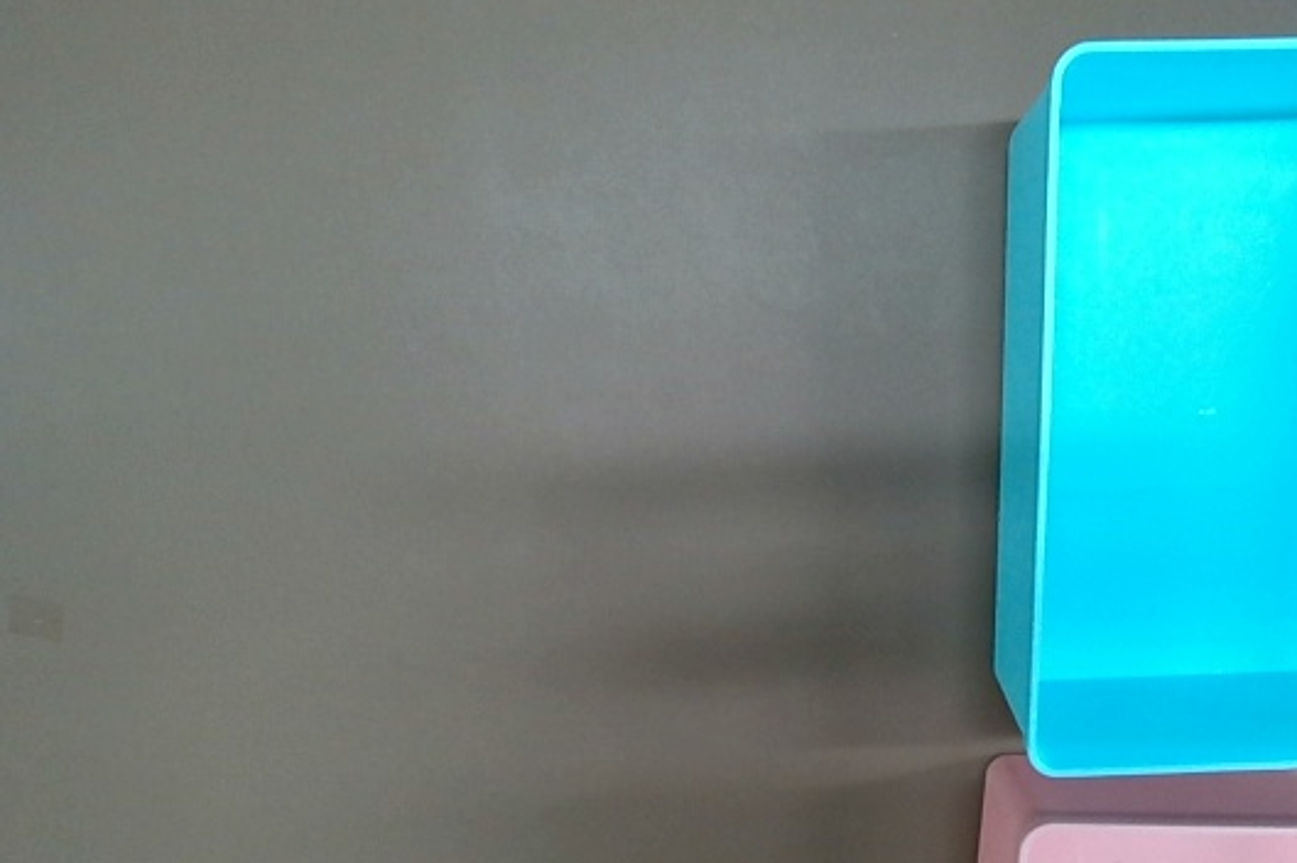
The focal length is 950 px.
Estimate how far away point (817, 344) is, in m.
0.504
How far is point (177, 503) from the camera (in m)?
0.522
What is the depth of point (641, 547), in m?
0.529
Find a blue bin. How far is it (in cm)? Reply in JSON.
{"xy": [1261, 570], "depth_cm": 53.3}
